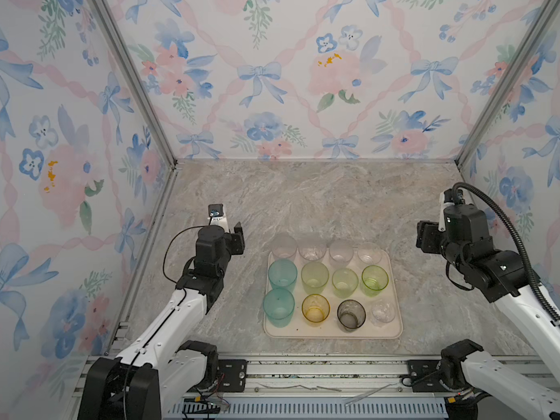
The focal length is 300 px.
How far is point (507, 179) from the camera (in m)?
1.022
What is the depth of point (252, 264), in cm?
95.3
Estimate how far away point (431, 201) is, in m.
1.122
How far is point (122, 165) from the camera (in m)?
0.956
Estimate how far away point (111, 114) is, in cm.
89.2
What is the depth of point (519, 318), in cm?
46.9
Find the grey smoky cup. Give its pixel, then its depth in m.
(351, 315), 0.845 m
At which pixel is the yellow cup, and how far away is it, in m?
(315, 309), 0.857 m
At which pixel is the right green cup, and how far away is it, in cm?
(375, 277), 90.6 cm
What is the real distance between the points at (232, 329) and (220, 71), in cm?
79.2
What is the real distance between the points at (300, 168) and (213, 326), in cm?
65.6
